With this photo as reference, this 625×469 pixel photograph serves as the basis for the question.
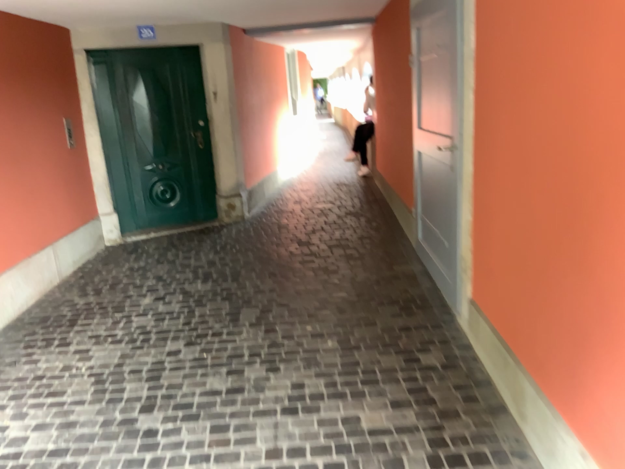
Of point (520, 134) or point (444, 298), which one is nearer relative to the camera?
point (520, 134)

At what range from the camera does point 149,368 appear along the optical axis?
2936 millimetres

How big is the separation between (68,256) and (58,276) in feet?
0.74

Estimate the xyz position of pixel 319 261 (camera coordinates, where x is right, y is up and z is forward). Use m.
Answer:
(0.11, -0.23, 4.54)

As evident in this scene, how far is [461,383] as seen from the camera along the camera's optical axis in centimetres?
259

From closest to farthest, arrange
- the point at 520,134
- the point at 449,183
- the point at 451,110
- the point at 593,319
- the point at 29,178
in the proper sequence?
the point at 593,319 → the point at 520,134 → the point at 451,110 → the point at 449,183 → the point at 29,178

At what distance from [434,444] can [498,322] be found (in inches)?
27.7

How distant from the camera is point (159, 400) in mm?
2617

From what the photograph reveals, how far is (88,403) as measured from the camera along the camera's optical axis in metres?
2.64

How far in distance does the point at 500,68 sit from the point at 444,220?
129cm

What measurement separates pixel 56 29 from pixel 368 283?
129 inches

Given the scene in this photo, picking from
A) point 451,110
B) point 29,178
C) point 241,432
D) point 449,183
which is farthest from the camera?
point 29,178

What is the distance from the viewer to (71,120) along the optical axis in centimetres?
470

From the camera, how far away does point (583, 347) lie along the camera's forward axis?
168 cm

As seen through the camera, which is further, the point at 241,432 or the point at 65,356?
the point at 65,356

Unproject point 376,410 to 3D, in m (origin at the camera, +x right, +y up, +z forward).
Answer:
(0.32, -0.81, 2.43)

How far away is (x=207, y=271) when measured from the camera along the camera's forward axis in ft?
14.9

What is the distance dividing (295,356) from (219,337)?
0.56m

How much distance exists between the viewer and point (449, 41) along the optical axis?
9.79 ft

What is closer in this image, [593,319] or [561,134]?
[593,319]

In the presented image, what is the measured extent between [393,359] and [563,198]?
1.42 m

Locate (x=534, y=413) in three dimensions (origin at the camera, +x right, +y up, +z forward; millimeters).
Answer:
(906, -709, 2084)

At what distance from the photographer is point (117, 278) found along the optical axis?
4.49 meters
